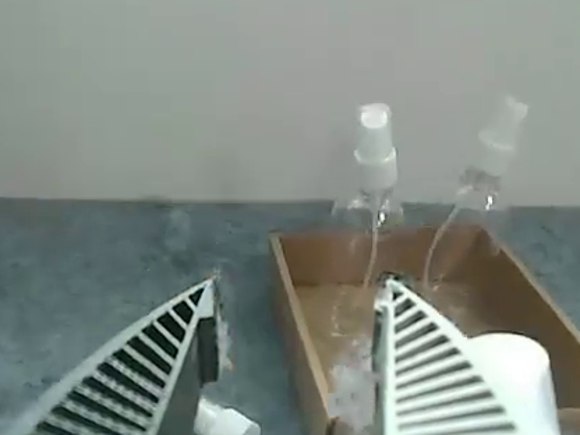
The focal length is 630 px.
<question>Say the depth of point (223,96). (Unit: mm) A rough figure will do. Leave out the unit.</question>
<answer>470</answer>
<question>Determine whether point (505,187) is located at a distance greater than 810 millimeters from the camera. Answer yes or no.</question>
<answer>no</answer>
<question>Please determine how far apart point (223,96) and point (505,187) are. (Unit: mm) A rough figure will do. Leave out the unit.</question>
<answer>251</answer>
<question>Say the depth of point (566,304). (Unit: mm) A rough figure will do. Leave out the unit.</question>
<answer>445</answer>
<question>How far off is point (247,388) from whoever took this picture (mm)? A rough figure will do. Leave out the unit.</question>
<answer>351</answer>
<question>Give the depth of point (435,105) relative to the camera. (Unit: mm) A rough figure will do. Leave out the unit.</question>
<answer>498</answer>
